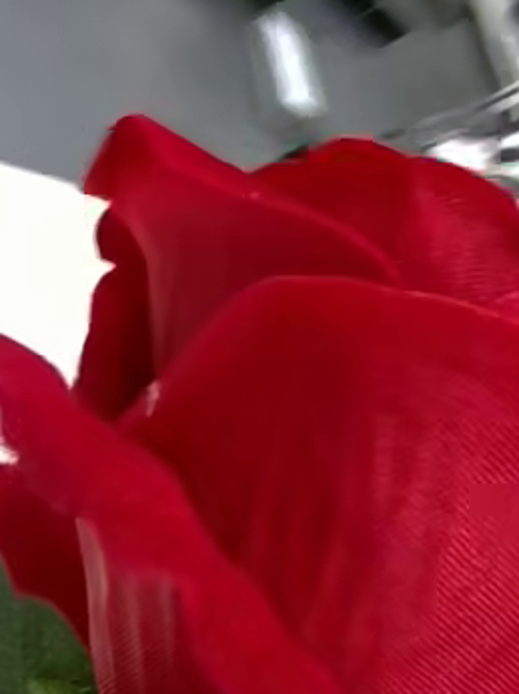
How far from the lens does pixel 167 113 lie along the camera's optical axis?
2.248 metres

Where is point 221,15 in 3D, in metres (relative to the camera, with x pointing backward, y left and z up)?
(-2.733, 0.128, 1.143)

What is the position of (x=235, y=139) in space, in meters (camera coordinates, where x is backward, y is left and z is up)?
(-2.509, 0.072, 0.656)

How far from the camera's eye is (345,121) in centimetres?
320.2

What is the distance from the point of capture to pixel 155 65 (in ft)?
7.517

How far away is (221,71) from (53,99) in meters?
0.851

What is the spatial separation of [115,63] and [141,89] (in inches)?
3.74

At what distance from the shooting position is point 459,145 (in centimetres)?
212.6

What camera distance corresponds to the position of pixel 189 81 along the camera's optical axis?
241.2cm

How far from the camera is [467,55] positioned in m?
5.226

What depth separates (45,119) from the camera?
1.852 meters

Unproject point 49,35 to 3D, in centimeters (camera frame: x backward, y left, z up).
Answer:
(-196.9, 50.8, 75.9)

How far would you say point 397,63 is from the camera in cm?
408.2

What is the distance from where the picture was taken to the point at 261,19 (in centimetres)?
289.5
